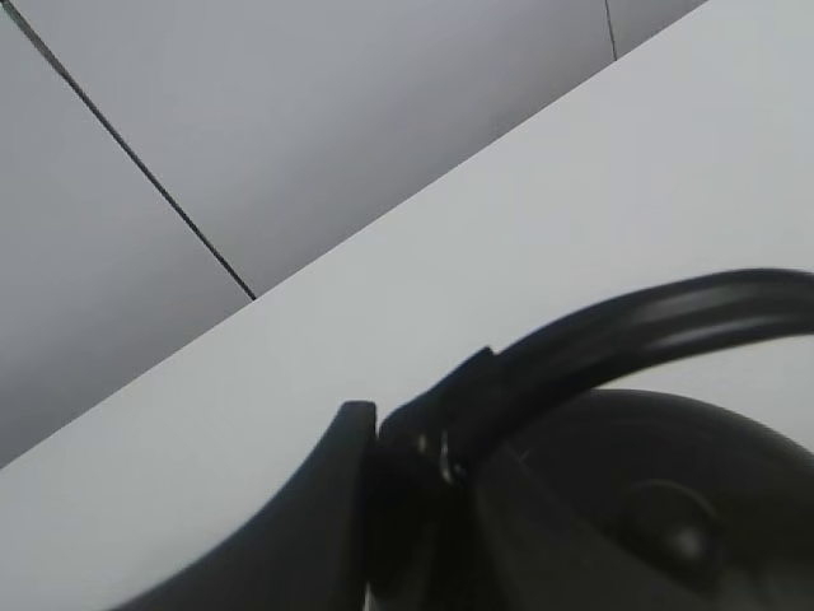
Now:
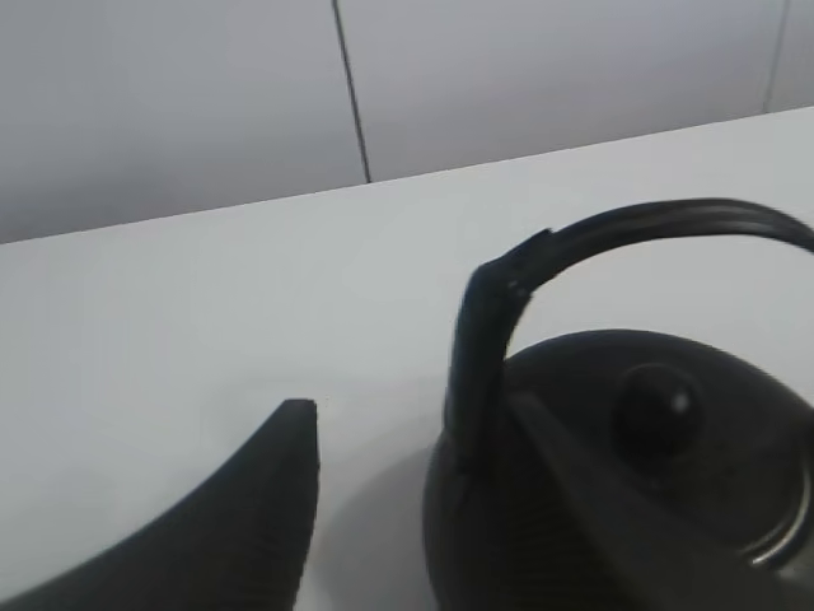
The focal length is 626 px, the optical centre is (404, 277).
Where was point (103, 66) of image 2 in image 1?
out of view
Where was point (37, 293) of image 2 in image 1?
out of view
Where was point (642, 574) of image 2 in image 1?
on the gripper
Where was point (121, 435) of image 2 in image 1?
out of view
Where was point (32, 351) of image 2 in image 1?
out of view
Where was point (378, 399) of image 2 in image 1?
out of view
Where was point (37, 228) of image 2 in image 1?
out of view
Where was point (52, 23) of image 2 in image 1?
out of view
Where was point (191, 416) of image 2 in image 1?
out of view
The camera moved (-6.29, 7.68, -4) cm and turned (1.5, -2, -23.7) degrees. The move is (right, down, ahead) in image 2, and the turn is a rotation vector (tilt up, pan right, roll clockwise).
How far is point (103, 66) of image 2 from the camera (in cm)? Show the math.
Same point in image 1: out of view, so can't triangulate
Depth by eye ≈ 48.0 cm
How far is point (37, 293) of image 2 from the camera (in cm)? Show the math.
Same point in image 1: out of view, so can't triangulate
Depth by eye ≈ 41.5 cm
